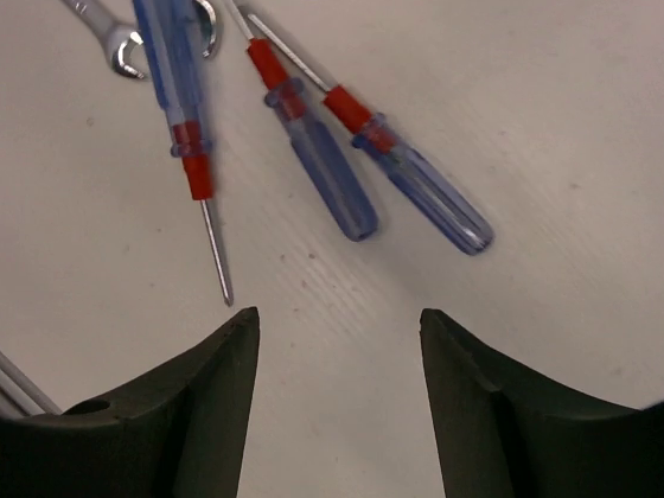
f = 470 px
What is the depth value of the point at <364, 46>?
Answer:
21.5 cm.
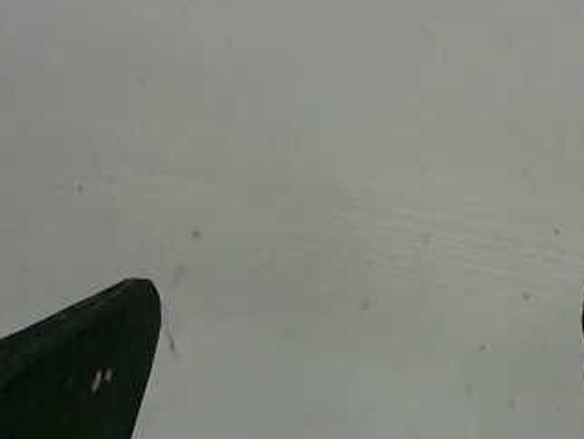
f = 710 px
What is the depth value of the point at <200, 149>?
Answer:
37.6 cm.
